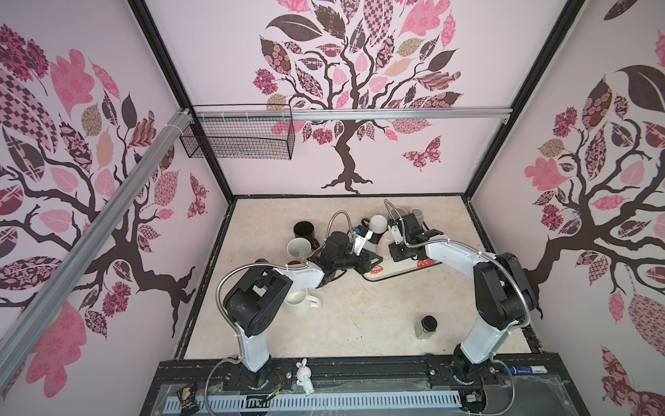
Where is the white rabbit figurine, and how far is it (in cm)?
(304, 371), 73.6 cm
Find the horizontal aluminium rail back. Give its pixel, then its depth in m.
(340, 113), 0.945 m
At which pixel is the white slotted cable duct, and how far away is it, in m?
(446, 399), 0.721 m
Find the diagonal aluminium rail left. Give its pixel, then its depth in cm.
(183, 119), 84.5 cm
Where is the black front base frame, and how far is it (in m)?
(512, 384), 0.730 m
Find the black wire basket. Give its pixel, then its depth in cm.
(226, 131), 96.2 cm
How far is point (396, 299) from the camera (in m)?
0.914
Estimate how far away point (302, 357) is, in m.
0.780
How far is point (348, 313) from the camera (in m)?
0.875
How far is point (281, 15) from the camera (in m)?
0.722
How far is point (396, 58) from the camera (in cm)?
81.6
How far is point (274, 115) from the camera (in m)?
0.928
